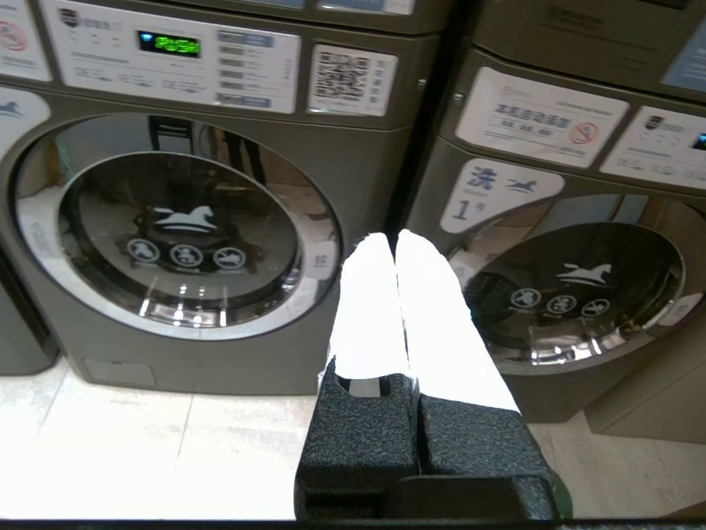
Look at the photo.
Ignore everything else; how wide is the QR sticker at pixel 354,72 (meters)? About 0.101 meters, judging by the image.
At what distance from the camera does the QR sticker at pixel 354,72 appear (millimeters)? It's roughly 596 millimeters from the lens.
